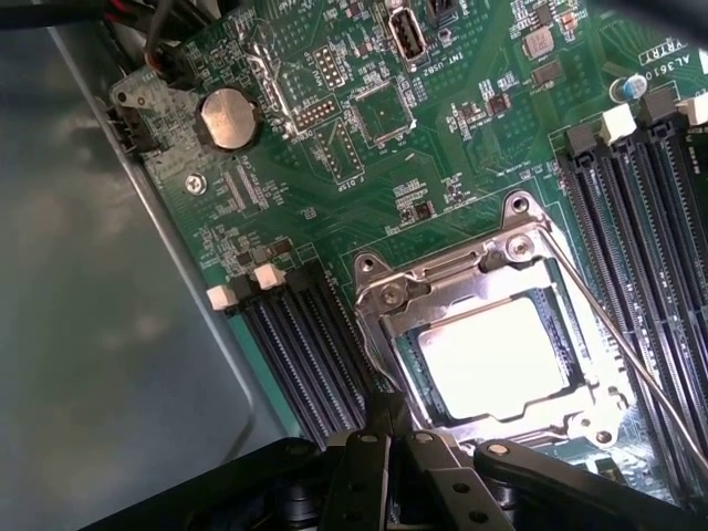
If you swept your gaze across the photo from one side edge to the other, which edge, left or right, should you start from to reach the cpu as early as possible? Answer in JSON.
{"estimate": "right"}
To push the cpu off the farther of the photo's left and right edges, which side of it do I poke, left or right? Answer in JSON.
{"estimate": "right"}
